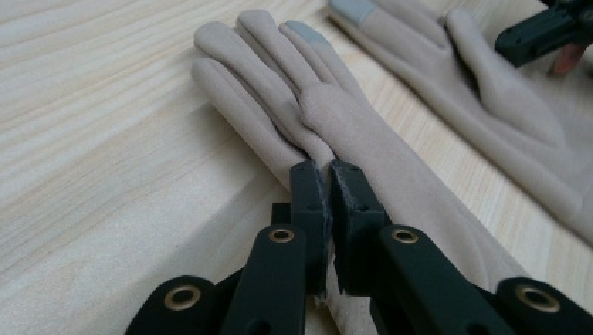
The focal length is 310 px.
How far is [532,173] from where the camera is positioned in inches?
6.71

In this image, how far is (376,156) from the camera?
119mm

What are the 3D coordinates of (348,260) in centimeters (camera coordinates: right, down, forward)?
(1.3, 2.3, 7.8)

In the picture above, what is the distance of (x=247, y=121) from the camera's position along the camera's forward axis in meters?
0.114

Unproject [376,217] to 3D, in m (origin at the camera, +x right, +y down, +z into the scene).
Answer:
(0.020, 0.012, 0.076)

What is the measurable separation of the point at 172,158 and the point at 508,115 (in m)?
0.192

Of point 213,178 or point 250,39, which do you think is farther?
point 250,39

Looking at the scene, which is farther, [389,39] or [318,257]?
[389,39]

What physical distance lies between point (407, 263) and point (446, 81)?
16.9cm

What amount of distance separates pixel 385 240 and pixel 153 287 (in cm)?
7.8

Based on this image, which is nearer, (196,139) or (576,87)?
(196,139)

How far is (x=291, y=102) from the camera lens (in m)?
0.125

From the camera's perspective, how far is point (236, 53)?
135 mm

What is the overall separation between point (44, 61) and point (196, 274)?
0.369 feet

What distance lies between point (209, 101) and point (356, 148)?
7.3cm

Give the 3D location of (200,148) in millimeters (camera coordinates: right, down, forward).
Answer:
(-41, -8, 131)

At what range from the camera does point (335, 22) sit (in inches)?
7.97

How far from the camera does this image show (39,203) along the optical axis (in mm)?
104

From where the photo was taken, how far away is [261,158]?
11.9 centimetres

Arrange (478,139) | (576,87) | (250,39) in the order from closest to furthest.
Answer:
(250,39)
(478,139)
(576,87)

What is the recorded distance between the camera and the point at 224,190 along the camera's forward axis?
125 mm

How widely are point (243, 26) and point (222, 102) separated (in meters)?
0.061

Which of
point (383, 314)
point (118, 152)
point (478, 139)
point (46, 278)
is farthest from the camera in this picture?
point (478, 139)
